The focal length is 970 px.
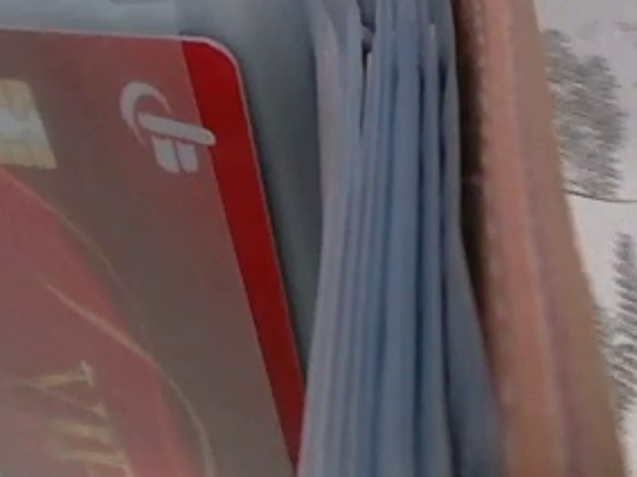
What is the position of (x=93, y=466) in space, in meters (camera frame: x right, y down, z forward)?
(-0.032, 0.033, 0.144)

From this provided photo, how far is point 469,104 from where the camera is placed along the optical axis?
0.079 meters

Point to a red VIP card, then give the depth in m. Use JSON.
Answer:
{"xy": [52, 268], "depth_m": 0.117}

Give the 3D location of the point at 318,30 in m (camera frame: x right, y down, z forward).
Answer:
(0.000, -0.018, 0.085)

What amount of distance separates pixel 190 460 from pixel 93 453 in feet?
0.051

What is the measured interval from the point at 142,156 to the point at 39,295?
31mm

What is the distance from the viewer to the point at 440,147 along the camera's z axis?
0.076 meters

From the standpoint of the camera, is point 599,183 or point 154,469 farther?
point 599,183

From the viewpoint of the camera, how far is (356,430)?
69 mm

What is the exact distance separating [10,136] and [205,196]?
22mm

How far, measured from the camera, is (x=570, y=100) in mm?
301

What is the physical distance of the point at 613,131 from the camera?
302 millimetres

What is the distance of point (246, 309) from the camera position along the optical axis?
0.111 meters

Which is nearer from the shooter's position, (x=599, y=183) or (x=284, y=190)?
(x=284, y=190)

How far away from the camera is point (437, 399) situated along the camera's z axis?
0.228 feet

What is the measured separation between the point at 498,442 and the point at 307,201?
0.036 m

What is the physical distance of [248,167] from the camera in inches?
3.77
